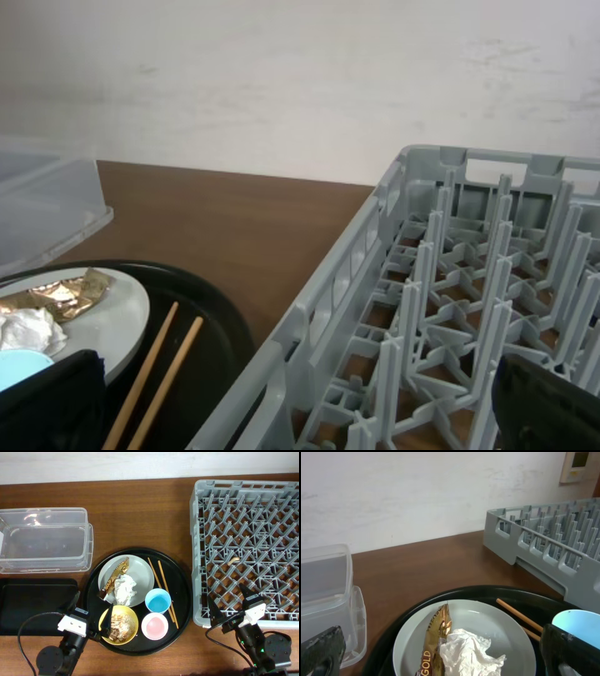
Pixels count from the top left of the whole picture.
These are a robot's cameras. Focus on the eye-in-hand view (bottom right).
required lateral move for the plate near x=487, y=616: Right
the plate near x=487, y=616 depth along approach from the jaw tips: 19.2 centimeters
